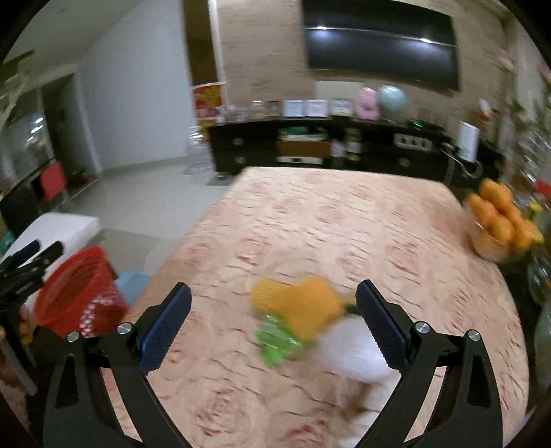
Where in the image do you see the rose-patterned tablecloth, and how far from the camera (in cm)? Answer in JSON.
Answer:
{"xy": [327, 221], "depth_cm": 40.2}

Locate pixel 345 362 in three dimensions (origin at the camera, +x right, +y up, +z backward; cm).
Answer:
(6.3, -11.8, -15.1)

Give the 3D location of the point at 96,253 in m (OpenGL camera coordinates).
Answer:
(-0.344, -0.051, -0.303)

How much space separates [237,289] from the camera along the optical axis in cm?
29.2

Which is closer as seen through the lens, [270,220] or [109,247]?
[270,220]

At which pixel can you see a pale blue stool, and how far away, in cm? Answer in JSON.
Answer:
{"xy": [131, 286], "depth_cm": 44.1}

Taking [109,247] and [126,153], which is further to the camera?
[126,153]

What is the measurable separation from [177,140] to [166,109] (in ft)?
1.240

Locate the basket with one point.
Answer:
[76,293]

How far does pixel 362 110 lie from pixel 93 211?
2.546 m

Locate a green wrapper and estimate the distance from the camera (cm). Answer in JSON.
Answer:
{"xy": [276, 339], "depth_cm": 20.7}

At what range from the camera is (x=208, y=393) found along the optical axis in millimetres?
172

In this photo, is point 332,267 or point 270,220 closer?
point 332,267

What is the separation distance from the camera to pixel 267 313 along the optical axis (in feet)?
0.763

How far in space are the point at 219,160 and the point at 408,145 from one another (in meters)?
1.302

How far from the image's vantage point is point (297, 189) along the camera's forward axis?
0.519 meters

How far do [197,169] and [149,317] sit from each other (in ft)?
6.489

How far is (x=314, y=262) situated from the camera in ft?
1.054

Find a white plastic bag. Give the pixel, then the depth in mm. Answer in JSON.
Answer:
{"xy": [351, 348], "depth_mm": 151}

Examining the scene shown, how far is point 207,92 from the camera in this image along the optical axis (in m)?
1.570

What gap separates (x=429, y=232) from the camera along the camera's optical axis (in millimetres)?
340

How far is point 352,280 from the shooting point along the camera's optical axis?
0.284 m
